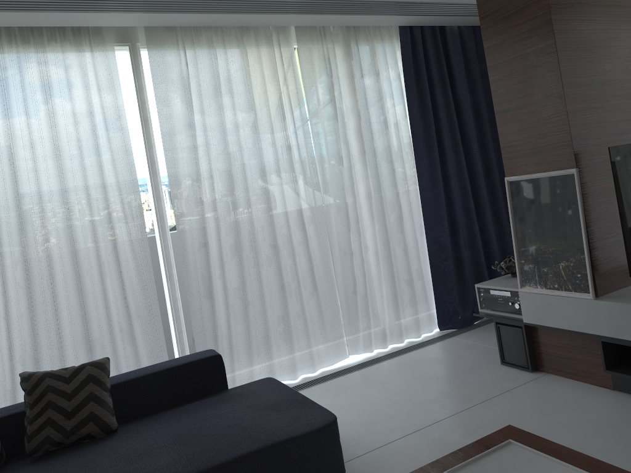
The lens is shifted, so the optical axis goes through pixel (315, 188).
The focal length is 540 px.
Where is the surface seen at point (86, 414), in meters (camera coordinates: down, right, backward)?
(1.06, -1.07, -2.55)

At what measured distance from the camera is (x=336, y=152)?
416 cm

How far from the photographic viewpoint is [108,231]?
3431mm

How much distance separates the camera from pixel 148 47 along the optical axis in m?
3.61

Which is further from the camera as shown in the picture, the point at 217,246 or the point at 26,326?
the point at 217,246

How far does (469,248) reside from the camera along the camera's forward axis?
4.73 m

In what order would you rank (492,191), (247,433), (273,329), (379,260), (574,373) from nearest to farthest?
(247,433), (574,373), (273,329), (379,260), (492,191)

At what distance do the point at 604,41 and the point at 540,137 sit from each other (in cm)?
67

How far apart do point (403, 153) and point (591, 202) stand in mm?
1794

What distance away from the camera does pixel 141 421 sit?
2712 millimetres

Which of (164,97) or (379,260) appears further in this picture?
(379,260)

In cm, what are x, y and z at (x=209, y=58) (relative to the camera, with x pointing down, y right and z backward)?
(-89, -73, -376)

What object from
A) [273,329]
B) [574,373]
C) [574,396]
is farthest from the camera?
[273,329]

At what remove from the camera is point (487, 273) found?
185 inches

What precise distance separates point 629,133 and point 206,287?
2772 millimetres

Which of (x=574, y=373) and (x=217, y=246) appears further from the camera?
(x=217, y=246)

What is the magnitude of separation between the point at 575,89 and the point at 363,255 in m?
1.98

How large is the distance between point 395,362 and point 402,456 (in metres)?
1.35

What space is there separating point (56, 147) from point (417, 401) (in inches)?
104

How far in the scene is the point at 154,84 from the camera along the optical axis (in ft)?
11.8

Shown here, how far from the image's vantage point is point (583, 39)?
119 inches

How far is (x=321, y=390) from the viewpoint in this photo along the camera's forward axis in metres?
3.61

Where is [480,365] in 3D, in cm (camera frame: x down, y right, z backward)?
(117, 109, -359)
